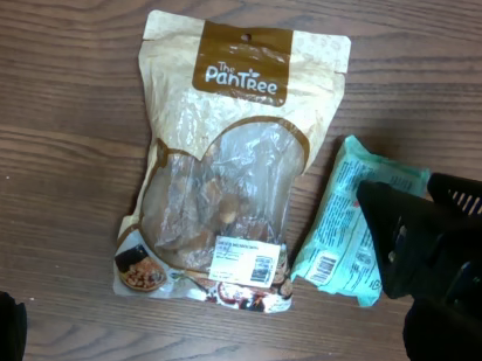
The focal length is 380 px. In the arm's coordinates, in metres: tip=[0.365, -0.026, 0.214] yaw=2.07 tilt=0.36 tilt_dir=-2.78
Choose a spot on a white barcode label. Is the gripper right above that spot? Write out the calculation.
White barcode label: pixel (319, 275)
Going straight down, the gripper lands at: (191, 200)
Gap right in the image ≈ 0.103 m
Gap up in the image ≈ -0.063 m
Image right, in the arm's axes = (cos(yaw), sin(yaw)) = (cos(2.07), sin(2.07)) = (-0.479, 0.878)
Image up, in the arm's axes = (-sin(yaw), cos(yaw)) = (-0.878, -0.479)
Move = gap right × image right + gap up × image up = 0.103 × (-0.479, 0.878) + (-0.063) × (-0.878, -0.479) = (0.006, 0.121) m
Target = tip + move = (0.365, -0.026) + (0.006, 0.121) = (0.371, 0.095) m
Length of the move = √(0.006² + 0.121²) = 0.121 m
Lined up (within 0.02 m)? 0.121 ≥ 0.02, so no
